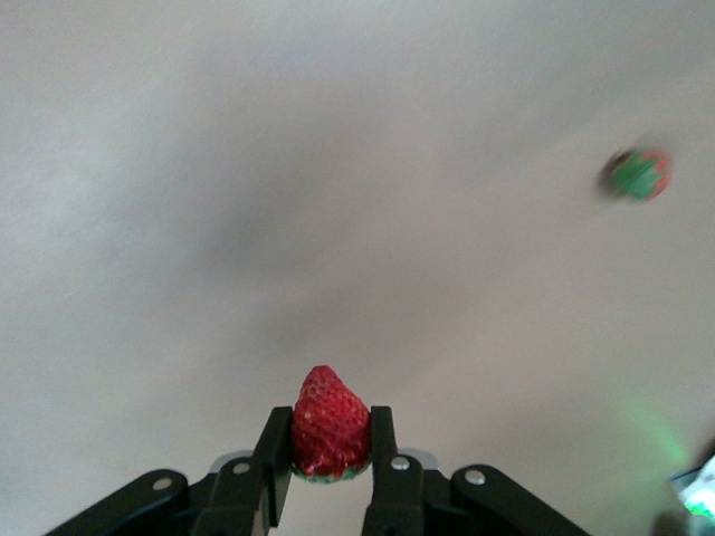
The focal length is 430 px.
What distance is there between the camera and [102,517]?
0.313ft

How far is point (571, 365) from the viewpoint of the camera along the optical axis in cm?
37.1

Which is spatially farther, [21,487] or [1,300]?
[21,487]

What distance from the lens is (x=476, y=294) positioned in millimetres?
322

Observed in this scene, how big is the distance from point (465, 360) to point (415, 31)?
24.7 cm

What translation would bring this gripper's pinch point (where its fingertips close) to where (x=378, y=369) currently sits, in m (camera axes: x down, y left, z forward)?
(0.022, -0.025, 0.192)

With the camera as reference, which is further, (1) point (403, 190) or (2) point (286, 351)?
(2) point (286, 351)

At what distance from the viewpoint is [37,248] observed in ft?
0.911

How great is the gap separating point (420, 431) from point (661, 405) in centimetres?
23.4

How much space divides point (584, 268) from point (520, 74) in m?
0.153

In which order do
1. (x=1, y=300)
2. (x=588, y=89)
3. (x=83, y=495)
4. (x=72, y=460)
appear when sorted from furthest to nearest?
(x=83, y=495) → (x=72, y=460) → (x=1, y=300) → (x=588, y=89)

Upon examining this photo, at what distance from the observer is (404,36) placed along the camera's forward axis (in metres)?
0.227

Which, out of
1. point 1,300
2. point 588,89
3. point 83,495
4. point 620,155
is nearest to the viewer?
point 588,89

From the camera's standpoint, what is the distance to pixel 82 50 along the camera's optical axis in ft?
0.722

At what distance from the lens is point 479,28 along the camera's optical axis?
0.747 feet

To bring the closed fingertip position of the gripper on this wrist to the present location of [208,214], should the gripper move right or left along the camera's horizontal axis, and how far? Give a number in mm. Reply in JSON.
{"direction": "left", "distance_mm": 85}

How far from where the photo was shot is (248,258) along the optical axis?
292mm

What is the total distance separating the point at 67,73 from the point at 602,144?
309mm

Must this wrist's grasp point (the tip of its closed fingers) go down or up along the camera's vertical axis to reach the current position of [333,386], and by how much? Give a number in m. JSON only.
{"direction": "up", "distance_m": 0.019}

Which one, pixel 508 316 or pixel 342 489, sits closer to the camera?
pixel 508 316

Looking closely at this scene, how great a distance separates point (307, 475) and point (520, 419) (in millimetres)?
325

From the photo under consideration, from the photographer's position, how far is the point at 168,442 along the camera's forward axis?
0.388 meters

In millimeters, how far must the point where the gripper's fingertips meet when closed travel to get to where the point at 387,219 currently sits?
155

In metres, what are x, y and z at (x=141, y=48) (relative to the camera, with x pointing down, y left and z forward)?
(-0.114, 0.113, 0.221)

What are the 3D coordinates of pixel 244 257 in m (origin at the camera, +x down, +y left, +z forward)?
(-0.008, 0.078, 0.292)

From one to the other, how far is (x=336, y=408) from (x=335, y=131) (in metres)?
0.166

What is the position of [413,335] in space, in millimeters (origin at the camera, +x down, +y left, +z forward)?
(52, -42, 340)
